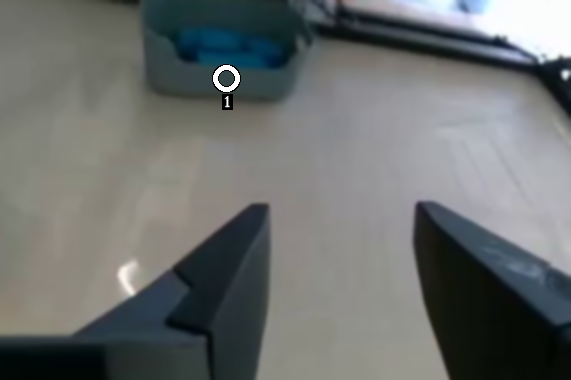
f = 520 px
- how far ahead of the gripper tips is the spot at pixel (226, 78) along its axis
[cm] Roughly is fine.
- 35 cm
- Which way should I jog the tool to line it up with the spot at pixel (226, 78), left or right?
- Left
